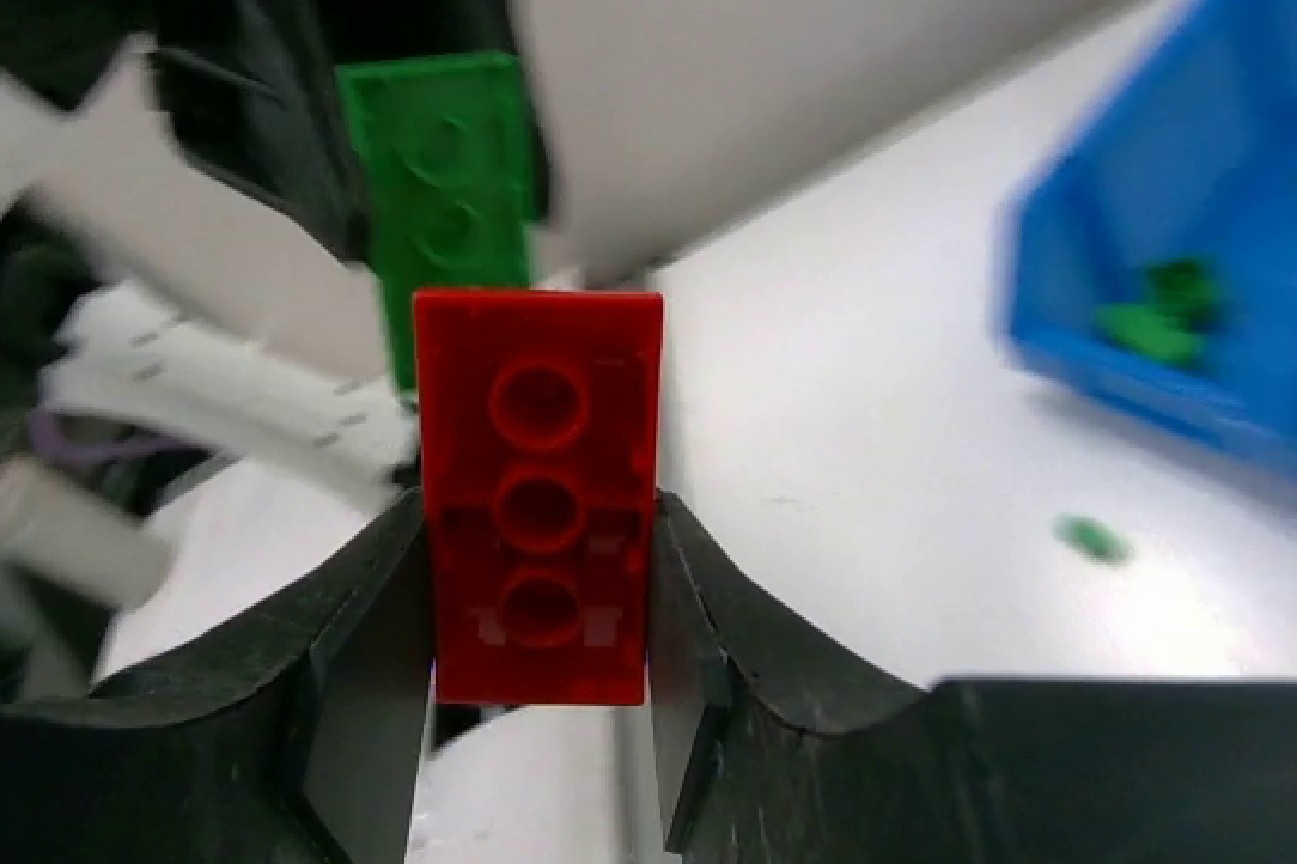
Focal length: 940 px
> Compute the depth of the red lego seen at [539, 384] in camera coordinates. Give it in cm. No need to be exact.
It's roughly 12 centimeters from the lens.
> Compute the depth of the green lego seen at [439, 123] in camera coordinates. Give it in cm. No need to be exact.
It's roughly 17 centimeters from the lens.
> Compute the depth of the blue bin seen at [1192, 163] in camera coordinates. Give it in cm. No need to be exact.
It's roughly 49 centimeters from the lens.
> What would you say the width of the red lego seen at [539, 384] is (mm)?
31 millimeters, roughly.
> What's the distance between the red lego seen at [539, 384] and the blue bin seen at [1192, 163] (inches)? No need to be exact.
20 inches or so.
